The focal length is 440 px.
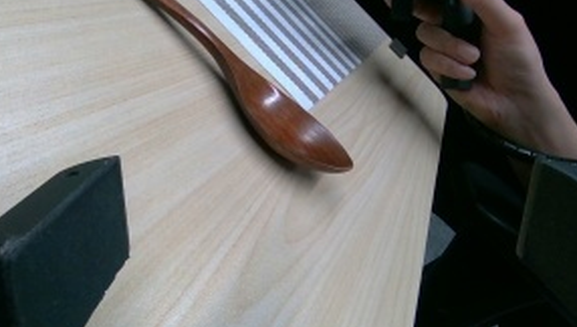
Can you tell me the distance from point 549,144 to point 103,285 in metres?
0.360

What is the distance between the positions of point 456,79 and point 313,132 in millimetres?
186

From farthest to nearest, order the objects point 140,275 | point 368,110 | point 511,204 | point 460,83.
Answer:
point 511,204
point 460,83
point 368,110
point 140,275

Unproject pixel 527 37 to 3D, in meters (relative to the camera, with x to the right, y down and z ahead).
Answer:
(0.177, -0.094, 0.321)

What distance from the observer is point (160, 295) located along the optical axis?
124 mm

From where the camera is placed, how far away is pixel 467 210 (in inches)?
14.87

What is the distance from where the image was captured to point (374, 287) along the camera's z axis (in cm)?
19.2

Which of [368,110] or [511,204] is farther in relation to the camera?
[511,204]

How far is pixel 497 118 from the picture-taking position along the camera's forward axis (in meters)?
0.350

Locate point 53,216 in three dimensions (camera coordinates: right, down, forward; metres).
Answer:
(-0.035, 0.008, 0.066)

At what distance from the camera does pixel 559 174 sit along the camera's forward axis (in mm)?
86

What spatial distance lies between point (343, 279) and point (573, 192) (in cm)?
11.1

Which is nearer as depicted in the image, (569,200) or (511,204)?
(569,200)

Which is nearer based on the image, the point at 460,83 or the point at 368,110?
the point at 368,110

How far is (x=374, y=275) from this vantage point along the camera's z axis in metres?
0.197

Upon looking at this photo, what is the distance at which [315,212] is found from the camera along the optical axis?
19.7 cm

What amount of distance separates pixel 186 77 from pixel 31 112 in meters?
0.074

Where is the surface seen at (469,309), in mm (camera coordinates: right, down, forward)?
(187, 151, 460)

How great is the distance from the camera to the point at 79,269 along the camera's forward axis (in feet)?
0.239

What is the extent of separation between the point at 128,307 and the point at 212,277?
0.099 feet

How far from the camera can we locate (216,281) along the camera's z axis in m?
0.139

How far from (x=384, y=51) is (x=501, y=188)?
0.573 ft

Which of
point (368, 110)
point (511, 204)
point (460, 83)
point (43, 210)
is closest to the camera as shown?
point (43, 210)
